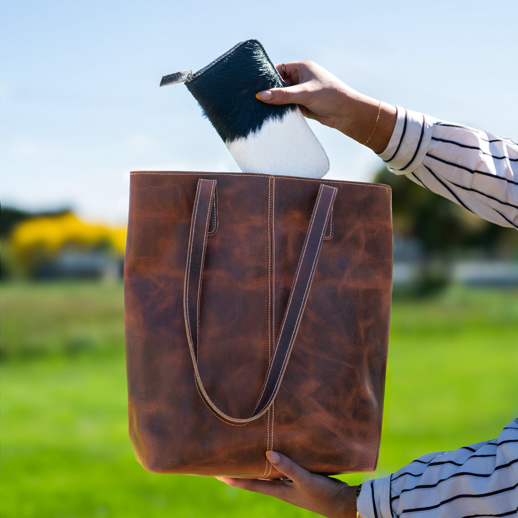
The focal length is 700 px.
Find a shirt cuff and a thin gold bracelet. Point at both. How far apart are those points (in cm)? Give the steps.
Shirt cuff: pixel (408, 141), depth ≈ 92.0 cm
Thin gold bracelet: pixel (375, 125), depth ≈ 93.1 cm
Difference in the image plane ≈ 4.8 cm
Depth difference = 93.1 - 92.0 = 1.1 cm
Distance = sqrt(difference in the image plane^2 + depth difference^2) = sqrt(4.8^2 + 1.1^2) = 4.9 cm
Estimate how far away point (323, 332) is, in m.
0.876
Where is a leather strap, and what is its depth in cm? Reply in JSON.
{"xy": [293, 300], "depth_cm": 84.5}
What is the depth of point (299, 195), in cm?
87.2
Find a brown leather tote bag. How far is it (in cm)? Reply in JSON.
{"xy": [257, 320], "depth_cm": 85.4}
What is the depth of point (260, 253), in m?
0.859
